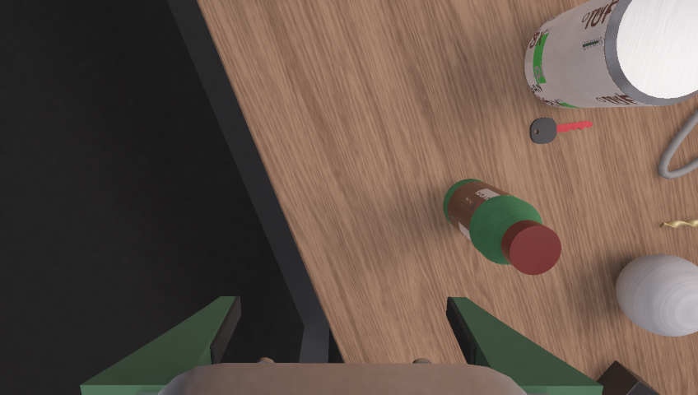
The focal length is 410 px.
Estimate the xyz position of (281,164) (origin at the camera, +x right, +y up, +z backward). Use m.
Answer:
(-0.057, 0.027, -0.344)

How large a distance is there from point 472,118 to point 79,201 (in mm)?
427

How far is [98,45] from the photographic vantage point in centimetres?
61.6

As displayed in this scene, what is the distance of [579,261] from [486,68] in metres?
0.192

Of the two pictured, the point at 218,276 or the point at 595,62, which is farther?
the point at 218,276

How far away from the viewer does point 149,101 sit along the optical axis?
0.719 m

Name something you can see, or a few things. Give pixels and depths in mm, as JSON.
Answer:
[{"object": "key", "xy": [551, 128], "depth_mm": 340}, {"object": "ball", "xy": [660, 294], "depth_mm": 315}, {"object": "can", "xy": [616, 54], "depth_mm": 226}, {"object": "cube", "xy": [624, 382], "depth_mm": 368}, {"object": "bottle", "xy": [501, 226], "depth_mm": 252}]

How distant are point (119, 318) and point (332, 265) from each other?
0.881 feet

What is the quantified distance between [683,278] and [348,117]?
28.8 cm

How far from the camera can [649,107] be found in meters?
0.342

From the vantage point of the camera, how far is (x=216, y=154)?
97.5 centimetres

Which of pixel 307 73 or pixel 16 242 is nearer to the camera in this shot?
pixel 307 73

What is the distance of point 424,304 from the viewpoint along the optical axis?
373 millimetres

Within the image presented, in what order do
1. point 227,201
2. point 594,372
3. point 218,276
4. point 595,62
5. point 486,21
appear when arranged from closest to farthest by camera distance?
1. point 595,62
2. point 486,21
3. point 594,372
4. point 218,276
5. point 227,201

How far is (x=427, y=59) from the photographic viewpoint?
0.330 meters

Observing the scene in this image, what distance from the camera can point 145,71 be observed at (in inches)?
29.38

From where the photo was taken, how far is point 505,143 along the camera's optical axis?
1.131ft

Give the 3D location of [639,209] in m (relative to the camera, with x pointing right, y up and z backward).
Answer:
(0.256, -0.011, -0.359)
